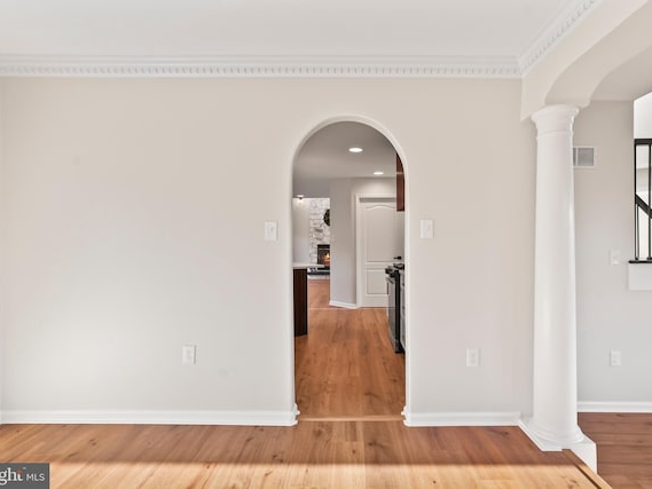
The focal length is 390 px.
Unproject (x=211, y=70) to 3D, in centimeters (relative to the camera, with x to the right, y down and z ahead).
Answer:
(-79, -120, 271)

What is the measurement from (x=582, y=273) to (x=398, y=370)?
183 centimetres

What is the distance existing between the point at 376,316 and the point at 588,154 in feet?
13.6

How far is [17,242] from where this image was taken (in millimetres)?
2785

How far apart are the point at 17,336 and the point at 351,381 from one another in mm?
2563

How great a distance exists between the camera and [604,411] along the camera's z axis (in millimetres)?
2965

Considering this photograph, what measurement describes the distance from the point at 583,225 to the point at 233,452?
296 centimetres

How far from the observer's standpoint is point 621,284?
9.65 feet

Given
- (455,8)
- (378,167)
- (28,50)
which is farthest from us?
(378,167)

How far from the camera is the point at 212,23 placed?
229 cm

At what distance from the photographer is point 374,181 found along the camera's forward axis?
725cm

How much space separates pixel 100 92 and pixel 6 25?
0.56 meters

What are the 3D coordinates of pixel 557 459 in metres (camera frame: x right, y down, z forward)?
(1.37, 1.28, 2.28)

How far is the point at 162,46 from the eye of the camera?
255 cm

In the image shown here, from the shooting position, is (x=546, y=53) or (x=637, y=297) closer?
(x=546, y=53)

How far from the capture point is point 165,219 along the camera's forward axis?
2.77 metres

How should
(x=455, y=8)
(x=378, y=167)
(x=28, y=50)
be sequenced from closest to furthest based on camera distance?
(x=455, y=8)
(x=28, y=50)
(x=378, y=167)

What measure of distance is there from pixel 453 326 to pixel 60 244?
2811 millimetres

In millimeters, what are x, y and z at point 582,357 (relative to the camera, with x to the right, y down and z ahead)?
(1984, 877, 2960)

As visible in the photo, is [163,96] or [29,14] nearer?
[29,14]

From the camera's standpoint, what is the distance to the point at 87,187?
278cm

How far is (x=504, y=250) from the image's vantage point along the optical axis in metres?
2.70

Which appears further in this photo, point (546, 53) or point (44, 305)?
point (44, 305)
